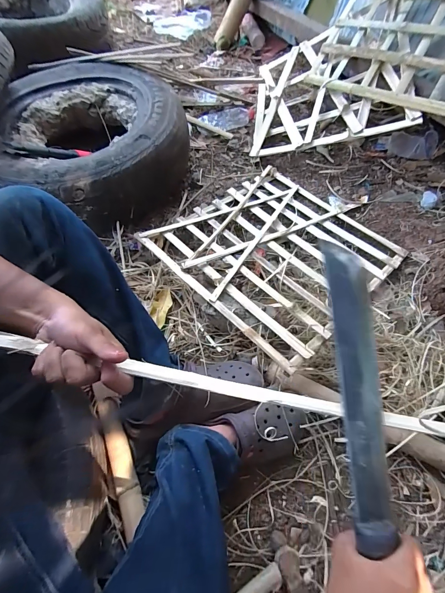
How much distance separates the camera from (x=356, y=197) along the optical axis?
36.16 inches

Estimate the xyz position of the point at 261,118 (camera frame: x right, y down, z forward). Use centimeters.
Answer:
(14.8, -66.1, 109.3)

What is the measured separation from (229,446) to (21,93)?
1.141 meters

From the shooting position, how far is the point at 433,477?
1.835ft

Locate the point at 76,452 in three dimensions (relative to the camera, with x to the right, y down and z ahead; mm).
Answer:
(-224, 242, 501)

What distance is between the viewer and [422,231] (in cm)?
83.3

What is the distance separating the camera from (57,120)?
975 mm

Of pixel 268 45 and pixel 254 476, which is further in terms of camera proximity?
pixel 268 45

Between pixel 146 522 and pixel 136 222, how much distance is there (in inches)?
28.87

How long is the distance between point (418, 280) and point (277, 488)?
59.8cm

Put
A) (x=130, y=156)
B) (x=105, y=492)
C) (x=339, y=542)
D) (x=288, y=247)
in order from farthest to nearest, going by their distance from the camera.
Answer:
(x=288, y=247)
(x=130, y=156)
(x=105, y=492)
(x=339, y=542)

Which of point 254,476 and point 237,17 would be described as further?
point 237,17

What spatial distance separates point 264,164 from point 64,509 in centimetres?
102.3

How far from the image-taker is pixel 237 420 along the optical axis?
560mm

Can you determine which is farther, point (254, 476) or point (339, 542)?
point (254, 476)

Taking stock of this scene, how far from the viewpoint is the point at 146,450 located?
2.020 ft

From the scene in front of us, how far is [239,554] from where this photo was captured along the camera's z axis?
543 millimetres

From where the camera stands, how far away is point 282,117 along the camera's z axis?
108.8 cm

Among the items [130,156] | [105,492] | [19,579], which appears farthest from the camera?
[130,156]

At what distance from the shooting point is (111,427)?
2.046ft

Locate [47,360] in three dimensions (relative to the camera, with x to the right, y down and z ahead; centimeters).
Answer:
(-16.9, 6.2, 31.3)

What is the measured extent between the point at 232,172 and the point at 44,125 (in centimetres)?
60.0

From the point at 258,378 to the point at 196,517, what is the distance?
255 millimetres
